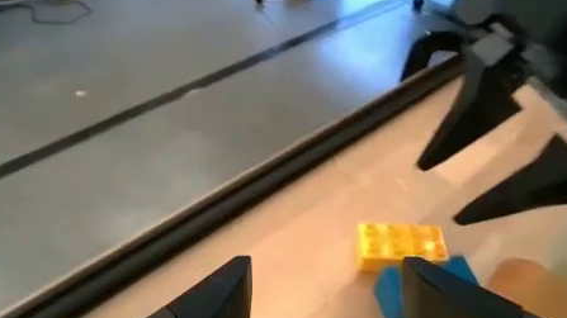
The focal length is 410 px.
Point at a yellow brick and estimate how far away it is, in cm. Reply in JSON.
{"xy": [390, 242], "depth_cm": 30.3}
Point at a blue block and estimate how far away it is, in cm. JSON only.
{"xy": [390, 280], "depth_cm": 28.4}
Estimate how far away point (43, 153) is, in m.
1.58
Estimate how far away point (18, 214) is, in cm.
139.1
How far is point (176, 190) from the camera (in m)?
1.49
